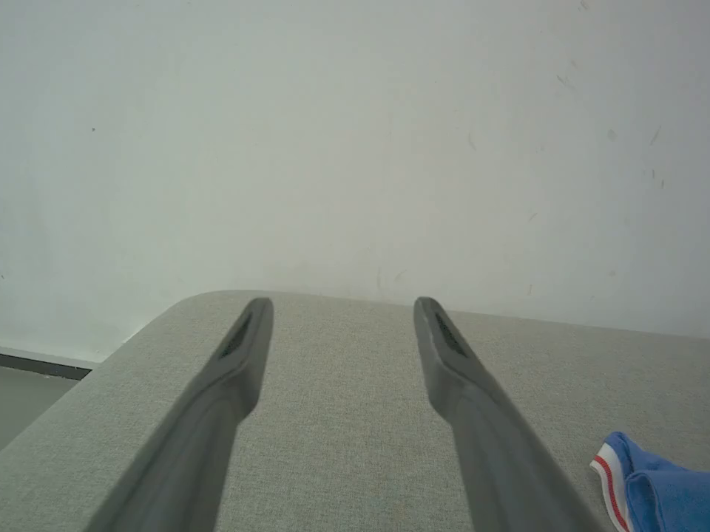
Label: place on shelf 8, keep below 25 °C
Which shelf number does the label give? Shelf 8
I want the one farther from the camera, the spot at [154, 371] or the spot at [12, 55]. The spot at [12, 55].
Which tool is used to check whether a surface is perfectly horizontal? A spirit level
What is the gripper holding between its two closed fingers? The gripper's fingers are actually open, with nothing held between them.
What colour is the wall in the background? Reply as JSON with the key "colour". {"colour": "white"}
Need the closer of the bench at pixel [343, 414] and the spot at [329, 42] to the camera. The bench at pixel [343, 414].
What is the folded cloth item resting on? The grey speckled surface
